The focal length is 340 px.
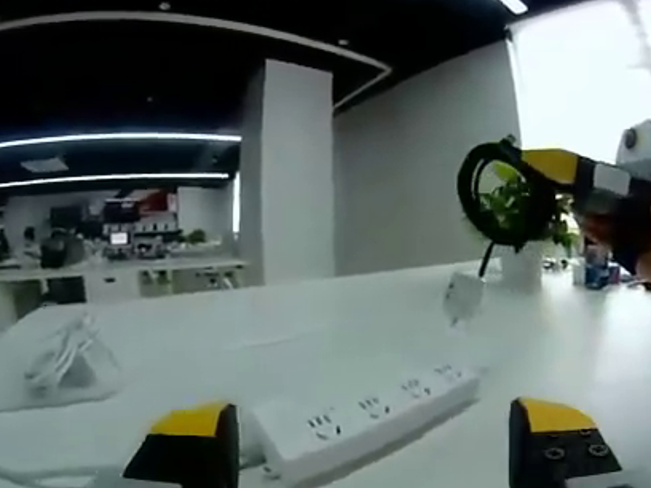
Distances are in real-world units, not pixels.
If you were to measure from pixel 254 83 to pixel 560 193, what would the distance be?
11.608 feet

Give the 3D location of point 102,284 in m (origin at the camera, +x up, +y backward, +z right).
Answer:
(-0.264, -1.953, -1.545)

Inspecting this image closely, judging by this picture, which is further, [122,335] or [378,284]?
[378,284]

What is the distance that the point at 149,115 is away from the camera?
4026 mm

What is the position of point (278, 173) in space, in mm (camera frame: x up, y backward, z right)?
(675, -3171, -457)

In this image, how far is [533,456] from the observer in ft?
0.20

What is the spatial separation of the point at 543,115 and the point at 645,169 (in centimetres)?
243.6

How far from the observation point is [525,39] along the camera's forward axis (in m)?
2.01

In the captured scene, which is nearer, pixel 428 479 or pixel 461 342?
pixel 428 479

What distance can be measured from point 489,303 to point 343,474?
0.57 m

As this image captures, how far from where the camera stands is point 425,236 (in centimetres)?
301.2

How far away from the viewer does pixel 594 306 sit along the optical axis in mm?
517

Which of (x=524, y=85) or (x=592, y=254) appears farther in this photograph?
(x=524, y=85)

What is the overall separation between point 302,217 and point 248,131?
3.578ft

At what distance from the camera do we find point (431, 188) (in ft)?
9.58

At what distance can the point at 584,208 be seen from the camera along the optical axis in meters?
0.23

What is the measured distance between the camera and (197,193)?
4.94 m

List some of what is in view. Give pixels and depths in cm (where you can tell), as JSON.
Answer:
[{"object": "small white charger", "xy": [463, 297]}, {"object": "desk", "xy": [589, 375], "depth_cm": 26.5}, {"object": "potted plant", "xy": [522, 270], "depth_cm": 84.9}]
